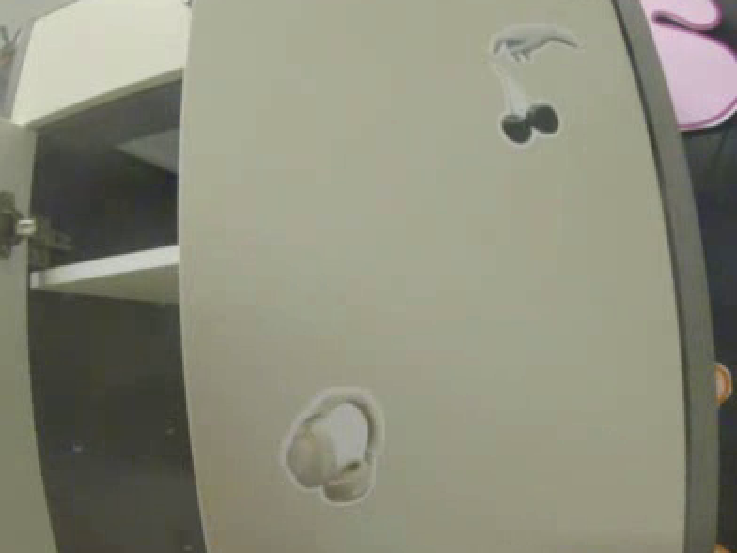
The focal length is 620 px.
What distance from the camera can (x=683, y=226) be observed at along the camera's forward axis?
309 mm

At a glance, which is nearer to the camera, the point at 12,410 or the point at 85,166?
the point at 12,410

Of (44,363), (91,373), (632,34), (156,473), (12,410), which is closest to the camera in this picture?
(632,34)

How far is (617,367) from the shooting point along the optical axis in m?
0.28

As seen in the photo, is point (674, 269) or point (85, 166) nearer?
point (674, 269)

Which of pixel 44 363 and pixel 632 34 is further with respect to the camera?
pixel 44 363

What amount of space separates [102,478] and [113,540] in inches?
2.89

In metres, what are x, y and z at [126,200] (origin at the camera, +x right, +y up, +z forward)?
(-0.261, 0.097, 0.613)

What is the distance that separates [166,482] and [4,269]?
0.33m

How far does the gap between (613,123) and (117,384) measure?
1.706 feet

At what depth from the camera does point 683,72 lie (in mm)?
604

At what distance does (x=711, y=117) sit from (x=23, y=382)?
0.76 meters

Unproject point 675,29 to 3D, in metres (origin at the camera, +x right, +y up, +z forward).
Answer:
(0.364, 0.354, 0.612)

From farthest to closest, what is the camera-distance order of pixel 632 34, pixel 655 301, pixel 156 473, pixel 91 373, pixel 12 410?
pixel 156 473 → pixel 91 373 → pixel 12 410 → pixel 632 34 → pixel 655 301

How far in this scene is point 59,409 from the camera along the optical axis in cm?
47.8

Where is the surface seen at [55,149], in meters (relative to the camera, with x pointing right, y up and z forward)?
(-0.295, 0.141, 0.504)

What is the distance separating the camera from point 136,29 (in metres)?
0.45

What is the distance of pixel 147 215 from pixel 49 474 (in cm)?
33.9

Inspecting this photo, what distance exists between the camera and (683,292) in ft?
1.00

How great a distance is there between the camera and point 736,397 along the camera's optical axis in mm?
561

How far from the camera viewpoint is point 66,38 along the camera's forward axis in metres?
0.47

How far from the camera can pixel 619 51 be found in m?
0.33

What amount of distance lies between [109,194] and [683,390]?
556 mm
